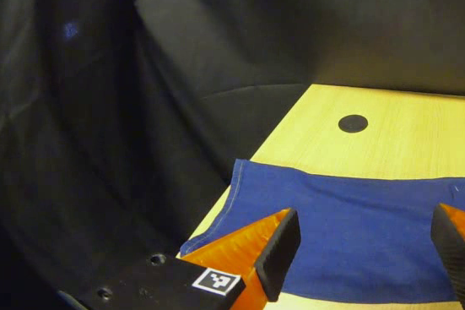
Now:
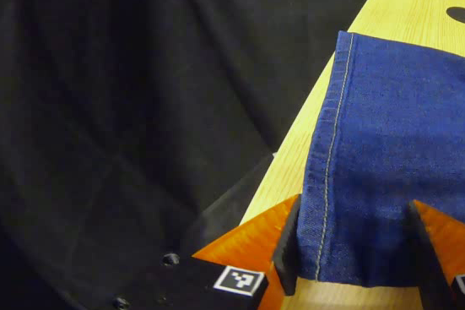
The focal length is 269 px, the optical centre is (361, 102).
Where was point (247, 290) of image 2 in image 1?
on the gripper
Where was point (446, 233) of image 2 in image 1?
on the gripper
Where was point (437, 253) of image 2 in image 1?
on the gripper
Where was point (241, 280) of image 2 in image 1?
on the gripper
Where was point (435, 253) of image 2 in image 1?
on the gripper
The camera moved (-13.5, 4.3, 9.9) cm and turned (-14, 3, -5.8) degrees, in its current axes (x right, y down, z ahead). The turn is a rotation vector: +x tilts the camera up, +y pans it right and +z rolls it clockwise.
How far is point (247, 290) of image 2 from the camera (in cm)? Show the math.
Same point in image 1: it moves with the camera, so can't triangulate
Depth ≈ 5.2 cm
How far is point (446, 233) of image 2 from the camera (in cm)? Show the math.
Same point in image 1: it moves with the camera, so can't triangulate
Depth ≈ 9.1 cm
